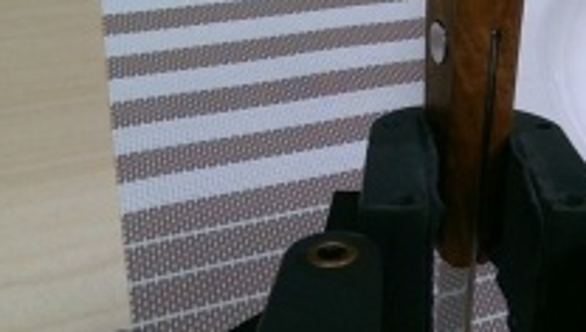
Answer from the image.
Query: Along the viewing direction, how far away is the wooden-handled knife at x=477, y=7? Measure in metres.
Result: About 0.078 metres.
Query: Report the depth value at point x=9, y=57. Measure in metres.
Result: About 0.247 metres.
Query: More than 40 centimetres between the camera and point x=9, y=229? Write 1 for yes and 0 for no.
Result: 0
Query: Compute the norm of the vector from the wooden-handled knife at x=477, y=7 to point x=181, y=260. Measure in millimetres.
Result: About 147 millimetres.
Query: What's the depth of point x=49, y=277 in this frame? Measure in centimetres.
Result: About 20.2 centimetres.
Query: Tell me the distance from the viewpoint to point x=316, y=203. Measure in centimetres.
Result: About 21.2 centimetres.
